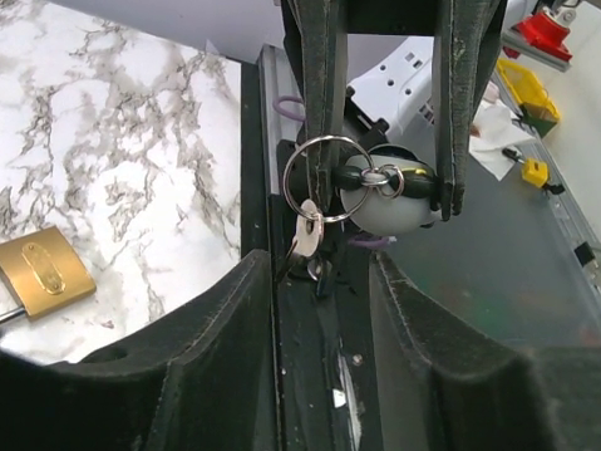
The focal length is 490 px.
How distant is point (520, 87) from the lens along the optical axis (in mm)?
2801

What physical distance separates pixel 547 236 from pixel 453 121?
0.725m

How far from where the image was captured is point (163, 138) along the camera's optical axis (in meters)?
0.548

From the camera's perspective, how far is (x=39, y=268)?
39.0 centimetres

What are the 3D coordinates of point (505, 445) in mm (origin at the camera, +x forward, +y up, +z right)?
(37, -17, 16)

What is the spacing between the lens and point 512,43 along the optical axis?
124.4cm

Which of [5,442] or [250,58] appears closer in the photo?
[5,442]

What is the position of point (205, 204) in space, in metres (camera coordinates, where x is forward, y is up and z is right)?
(0.515, 0.023, -0.097)

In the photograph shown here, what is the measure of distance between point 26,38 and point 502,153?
71.6 centimetres

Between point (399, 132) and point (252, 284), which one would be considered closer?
point (252, 284)

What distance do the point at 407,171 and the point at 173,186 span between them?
425mm

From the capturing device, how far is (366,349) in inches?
18.90

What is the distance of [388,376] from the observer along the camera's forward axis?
0.091m

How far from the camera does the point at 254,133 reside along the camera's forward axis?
2.015 feet

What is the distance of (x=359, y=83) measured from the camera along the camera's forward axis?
45.0 centimetres

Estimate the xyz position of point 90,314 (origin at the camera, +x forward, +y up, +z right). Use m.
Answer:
(0.402, -0.070, -0.164)

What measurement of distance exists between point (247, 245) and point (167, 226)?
0.080 meters

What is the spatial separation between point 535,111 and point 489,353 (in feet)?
9.754

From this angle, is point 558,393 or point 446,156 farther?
point 446,156

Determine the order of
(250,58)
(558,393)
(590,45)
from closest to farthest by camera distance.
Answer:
1. (558,393)
2. (250,58)
3. (590,45)

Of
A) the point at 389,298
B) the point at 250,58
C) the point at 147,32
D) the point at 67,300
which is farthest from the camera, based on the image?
the point at 250,58

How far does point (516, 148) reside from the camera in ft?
2.826

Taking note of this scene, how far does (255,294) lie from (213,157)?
0.456 meters
